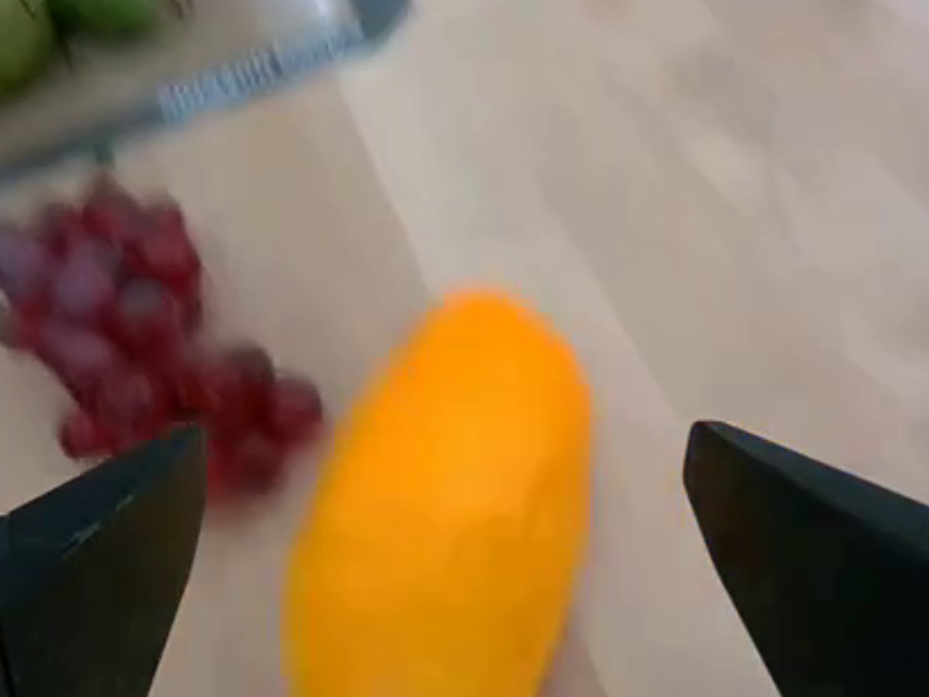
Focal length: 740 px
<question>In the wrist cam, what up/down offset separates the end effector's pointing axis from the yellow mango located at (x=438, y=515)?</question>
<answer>0.025 m down</answer>
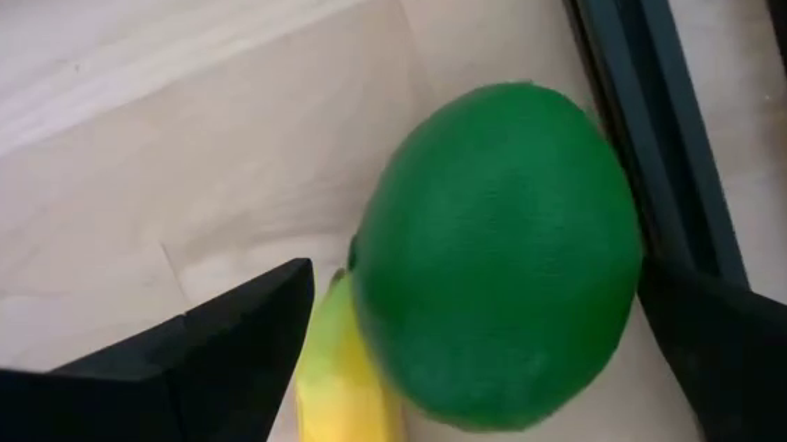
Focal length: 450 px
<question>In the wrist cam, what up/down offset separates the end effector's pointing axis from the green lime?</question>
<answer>0.014 m up</answer>
